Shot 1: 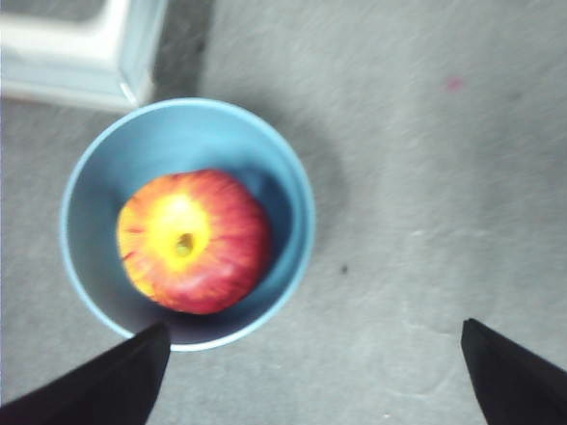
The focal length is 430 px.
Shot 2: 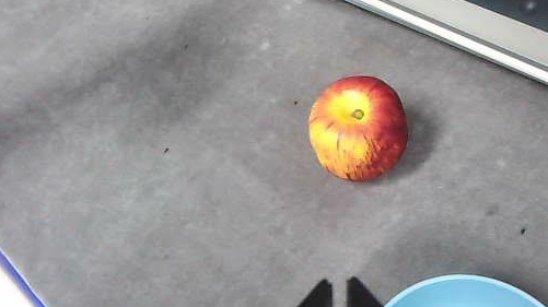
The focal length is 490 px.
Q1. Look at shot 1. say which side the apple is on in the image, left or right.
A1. left

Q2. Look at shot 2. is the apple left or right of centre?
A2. right

